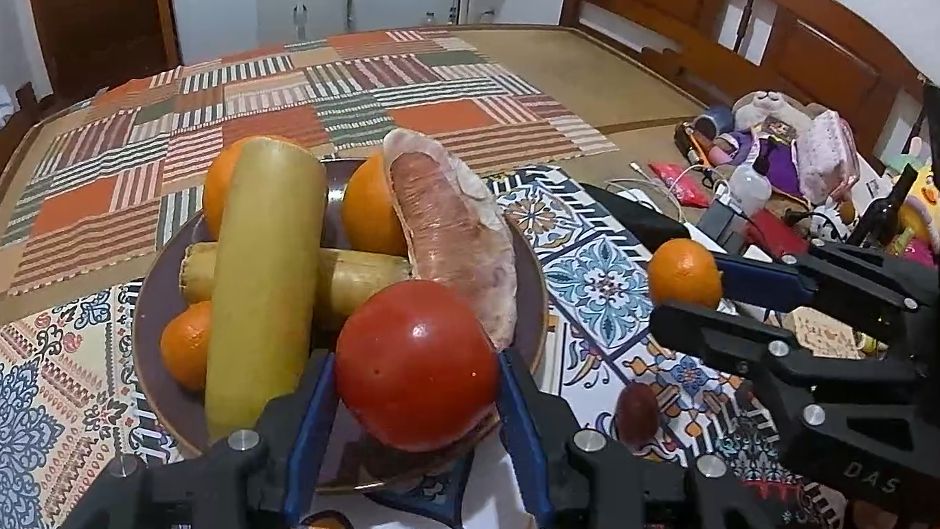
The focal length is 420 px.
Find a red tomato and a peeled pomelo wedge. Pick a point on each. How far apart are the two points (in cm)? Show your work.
Red tomato: at (416, 363), depth ≈ 10.2 cm
Peeled pomelo wedge: at (459, 249), depth ≈ 16.3 cm
Offset across the image ≈ 3.3 cm
Depth offset = 16.3 − 10.2 = 6.1 cm
Distance = √(offset across the image² + depth offset²) = √(3.3² + 6.1²) = 6.9 cm
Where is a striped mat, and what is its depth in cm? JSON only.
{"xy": [280, 119], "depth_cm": 73.4}
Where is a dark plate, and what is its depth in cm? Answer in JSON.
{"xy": [150, 305], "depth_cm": 17.5}
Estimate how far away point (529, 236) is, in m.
0.252
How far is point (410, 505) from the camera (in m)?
0.139
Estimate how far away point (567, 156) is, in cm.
68.8
